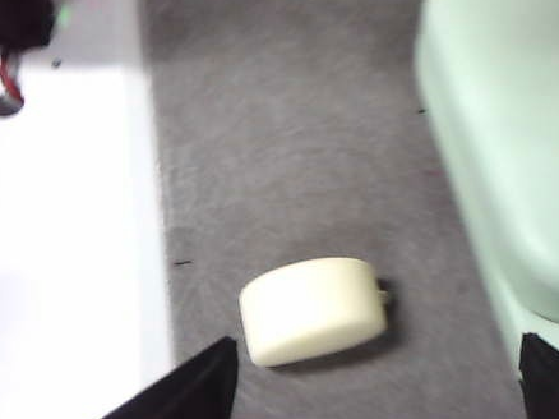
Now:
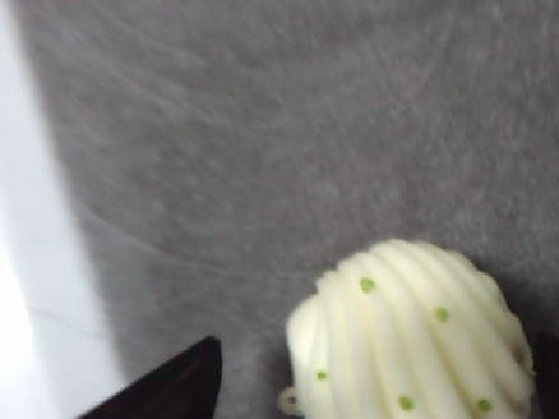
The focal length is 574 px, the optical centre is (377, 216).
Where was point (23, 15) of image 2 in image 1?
[179, 332]
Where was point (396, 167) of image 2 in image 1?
out of view
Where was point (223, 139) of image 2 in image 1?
out of view
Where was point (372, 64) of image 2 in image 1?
[368, 386]
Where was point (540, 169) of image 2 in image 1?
out of view
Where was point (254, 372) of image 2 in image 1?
out of view
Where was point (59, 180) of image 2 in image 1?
out of view
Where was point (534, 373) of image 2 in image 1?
on the gripper
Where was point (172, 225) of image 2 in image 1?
out of view
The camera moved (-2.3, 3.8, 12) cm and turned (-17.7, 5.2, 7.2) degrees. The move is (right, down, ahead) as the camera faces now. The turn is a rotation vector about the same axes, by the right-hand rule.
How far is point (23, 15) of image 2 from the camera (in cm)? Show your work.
Match in image 1: (179, 332)
Lens distortion: small
Corrected for the turn = (179, 332) rotated by (17.7, -5.2, -7.2) degrees = (129, 182)
Parallax in y = 182 - 15 = 167 px
Pixels from centre = 182 - 216 = -34 px
Depth = (focal length · move down - pixels from centre · move ahead) / parallax = (574 · 3.8 - (-34) · 12) / 167 = (2181.2 - (-408)) / 167 = 2589.2 / 167 = 15.5 cm
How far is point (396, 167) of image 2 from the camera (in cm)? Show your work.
Match in image 1: out of view, so can't triangulate
Depth ≈ 15.3 cm
